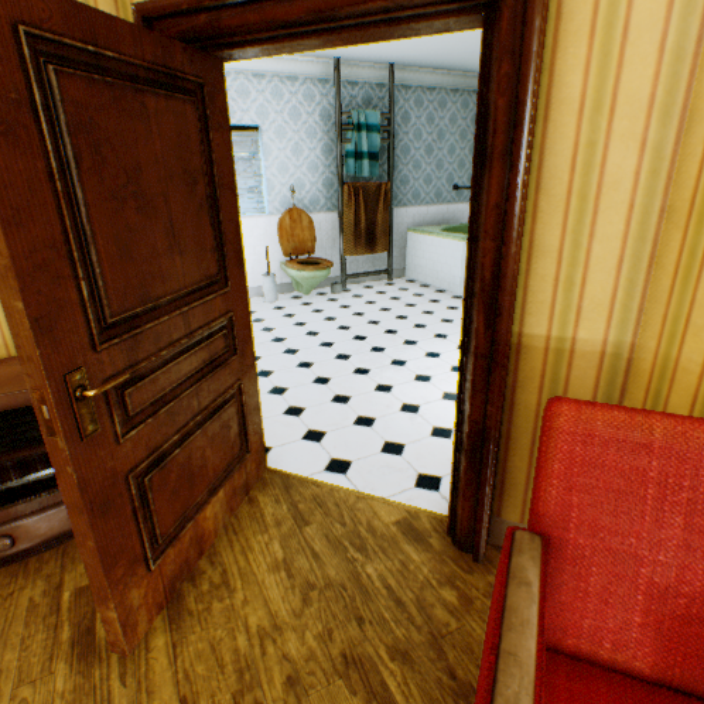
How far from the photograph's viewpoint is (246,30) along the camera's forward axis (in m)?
1.81

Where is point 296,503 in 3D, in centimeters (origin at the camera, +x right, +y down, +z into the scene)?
(-32, 87, 260)

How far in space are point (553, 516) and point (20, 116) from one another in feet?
5.87

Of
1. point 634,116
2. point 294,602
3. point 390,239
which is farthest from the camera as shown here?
point 390,239

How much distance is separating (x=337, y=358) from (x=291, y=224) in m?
2.94

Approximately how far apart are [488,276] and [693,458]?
2.95ft

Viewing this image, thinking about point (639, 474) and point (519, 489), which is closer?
point (639, 474)

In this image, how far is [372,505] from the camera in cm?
257

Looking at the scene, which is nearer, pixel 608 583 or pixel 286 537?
pixel 608 583

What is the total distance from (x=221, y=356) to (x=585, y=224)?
1720 millimetres

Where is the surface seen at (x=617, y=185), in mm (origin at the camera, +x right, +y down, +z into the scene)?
(925, -579, 1559)

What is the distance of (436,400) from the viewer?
371 centimetres

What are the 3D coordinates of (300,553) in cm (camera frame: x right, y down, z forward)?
(-26, 100, 226)

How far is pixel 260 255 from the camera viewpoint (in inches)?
266

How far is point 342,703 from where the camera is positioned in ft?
5.33

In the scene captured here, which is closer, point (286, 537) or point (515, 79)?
point (515, 79)

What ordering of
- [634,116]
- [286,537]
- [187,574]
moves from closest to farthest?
[634,116] < [187,574] < [286,537]

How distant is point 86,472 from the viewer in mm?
1536

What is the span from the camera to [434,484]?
8.96 ft

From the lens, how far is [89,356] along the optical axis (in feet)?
4.94

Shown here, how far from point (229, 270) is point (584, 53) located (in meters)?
1.70

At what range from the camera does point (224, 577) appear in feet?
7.04

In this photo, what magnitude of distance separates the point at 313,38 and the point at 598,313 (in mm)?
1541
